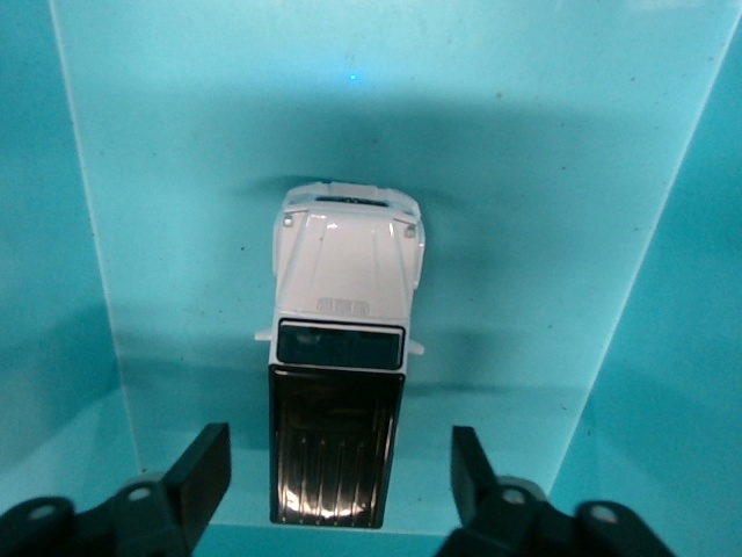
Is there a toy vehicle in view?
Yes, there is a toy vehicle in view.

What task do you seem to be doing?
You seem to be either picking up a toy car from a blue container or placing it there.

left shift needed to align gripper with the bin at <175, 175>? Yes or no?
yes

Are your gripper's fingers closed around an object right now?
No, your gripper's fingers are open and apart.

